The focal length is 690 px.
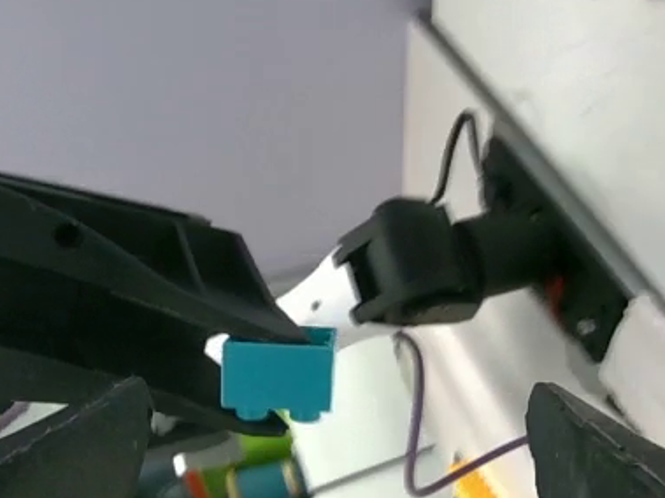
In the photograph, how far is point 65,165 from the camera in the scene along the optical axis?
0.703 meters

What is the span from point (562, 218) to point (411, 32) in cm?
31.1

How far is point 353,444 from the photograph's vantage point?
2351mm

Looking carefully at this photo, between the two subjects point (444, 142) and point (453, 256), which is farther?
point (444, 142)

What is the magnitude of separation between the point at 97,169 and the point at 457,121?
0.364 meters

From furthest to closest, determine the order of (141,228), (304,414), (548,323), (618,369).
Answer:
(548,323) > (618,369) > (141,228) > (304,414)

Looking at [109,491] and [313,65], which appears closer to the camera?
[109,491]

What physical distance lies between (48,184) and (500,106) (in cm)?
40.7

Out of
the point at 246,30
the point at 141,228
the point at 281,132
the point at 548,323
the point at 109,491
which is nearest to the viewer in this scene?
the point at 109,491

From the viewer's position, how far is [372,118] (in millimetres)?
770

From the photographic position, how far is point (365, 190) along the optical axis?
2.738 ft

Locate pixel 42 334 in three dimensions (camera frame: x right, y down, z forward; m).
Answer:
(-0.098, 0.029, 0.235)

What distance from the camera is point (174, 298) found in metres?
0.207

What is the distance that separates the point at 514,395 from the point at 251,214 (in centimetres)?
36.0

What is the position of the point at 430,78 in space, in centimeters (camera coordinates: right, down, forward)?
(9.6, -16.4, 67.8)

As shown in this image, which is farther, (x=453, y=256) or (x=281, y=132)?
(x=281, y=132)

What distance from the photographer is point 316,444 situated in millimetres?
2352

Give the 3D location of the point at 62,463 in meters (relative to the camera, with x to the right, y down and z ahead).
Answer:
(-0.042, 0.034, 0.107)

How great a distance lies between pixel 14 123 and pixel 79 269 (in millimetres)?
513

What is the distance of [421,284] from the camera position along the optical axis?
0.450 meters

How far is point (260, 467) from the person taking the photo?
100.01 inches

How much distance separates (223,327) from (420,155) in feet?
1.921

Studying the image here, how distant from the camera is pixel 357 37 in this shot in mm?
702
